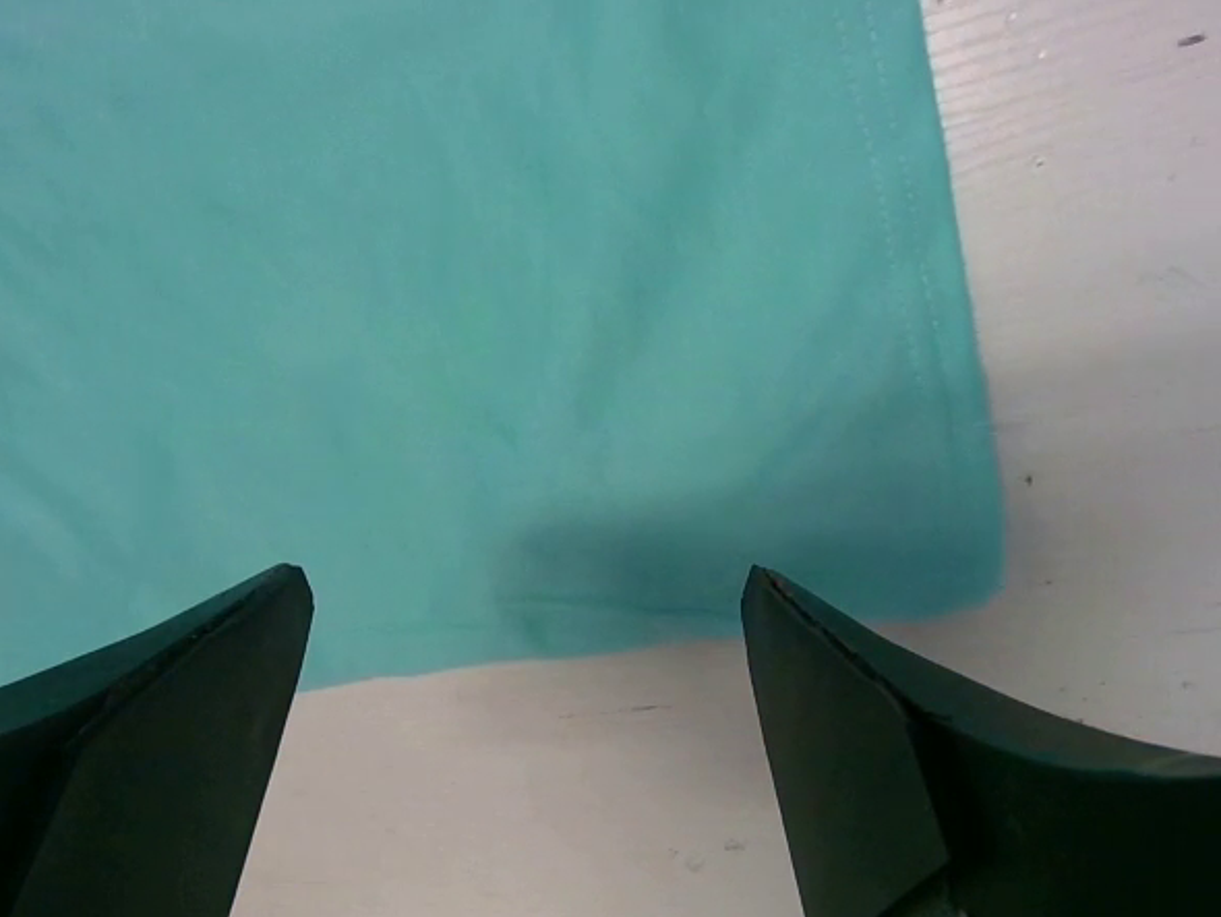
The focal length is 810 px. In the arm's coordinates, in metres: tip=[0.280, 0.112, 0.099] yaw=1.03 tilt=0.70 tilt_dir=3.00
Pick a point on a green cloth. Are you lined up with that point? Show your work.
Green cloth: at (524, 311)
Going straight down, the gripper lands at: (636, 485)
Offset right in the picture ≈ -0.032 m
Offset up in the picture ≈ 0.047 m
Picture right, in the arm's axes = (cos(yaw), sin(yaw)) = (cos(1.03), sin(1.03)) = (0.515, 0.857)
Picture up, in the arm's axes = (-sin(yaw), cos(yaw)) = (-0.857, 0.515)
Move = offset right × picture right + offset up × picture up = -0.032 × (0.515, 0.857) + 0.047 × (-0.857, 0.515) = (-0.057, -0.003) m
Goal = tip + move = (0.280, 0.112) + (-0.057, -0.003) = (0.223, 0.109) m
Length of the move = √((-0.057)² + (-0.003)²) = 0.057 m
Lined up (within 0.02 m)? 0.057 ≥ 0.02, so no
